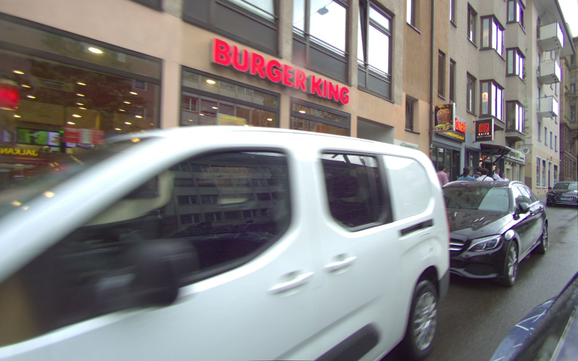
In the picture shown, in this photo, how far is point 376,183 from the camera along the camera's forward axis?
2.06m

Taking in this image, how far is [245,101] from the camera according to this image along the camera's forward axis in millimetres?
1403

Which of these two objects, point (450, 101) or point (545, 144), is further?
point (545, 144)

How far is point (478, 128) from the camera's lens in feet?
47.5

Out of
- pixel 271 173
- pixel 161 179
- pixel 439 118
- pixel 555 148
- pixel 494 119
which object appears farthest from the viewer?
pixel 555 148

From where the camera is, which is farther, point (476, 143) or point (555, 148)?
point (555, 148)

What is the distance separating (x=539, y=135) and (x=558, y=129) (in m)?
9.43

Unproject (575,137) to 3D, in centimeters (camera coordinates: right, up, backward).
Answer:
(3780, 494, -3891)

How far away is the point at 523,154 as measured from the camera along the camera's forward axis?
20491 mm

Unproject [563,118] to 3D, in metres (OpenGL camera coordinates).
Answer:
(31.39, 6.29, -33.67)

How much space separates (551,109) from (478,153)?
16.7 meters

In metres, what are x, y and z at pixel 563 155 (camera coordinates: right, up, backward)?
(33.59, 2.51, -36.02)

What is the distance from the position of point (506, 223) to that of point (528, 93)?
67.8ft

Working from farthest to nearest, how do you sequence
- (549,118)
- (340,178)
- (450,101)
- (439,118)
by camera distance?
(549,118) > (450,101) > (439,118) > (340,178)

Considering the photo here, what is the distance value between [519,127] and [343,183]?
2157cm

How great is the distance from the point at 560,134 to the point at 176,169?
4398 centimetres

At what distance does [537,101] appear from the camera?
24.2 meters

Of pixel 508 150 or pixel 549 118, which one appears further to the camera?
pixel 549 118

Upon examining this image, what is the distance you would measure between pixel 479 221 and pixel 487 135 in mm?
12105

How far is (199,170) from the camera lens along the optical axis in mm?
1208

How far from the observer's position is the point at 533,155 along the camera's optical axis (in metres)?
23.8

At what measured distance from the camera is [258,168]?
1389mm

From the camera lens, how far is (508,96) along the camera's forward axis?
18429 millimetres
